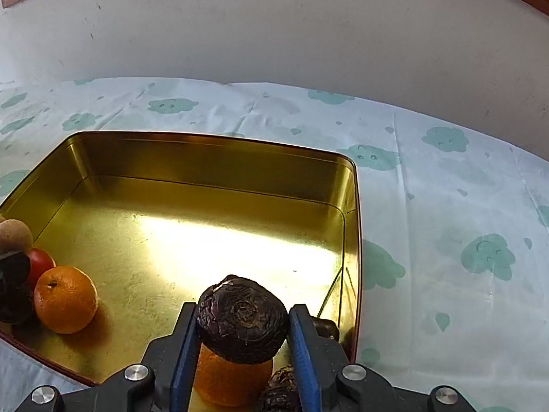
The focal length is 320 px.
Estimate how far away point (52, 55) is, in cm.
60.2
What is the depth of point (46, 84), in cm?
49.2
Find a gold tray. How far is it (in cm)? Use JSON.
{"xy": [156, 215], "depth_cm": 23.9}
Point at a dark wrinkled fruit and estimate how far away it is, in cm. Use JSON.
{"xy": [241, 322], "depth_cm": 10.8}
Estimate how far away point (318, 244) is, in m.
0.217
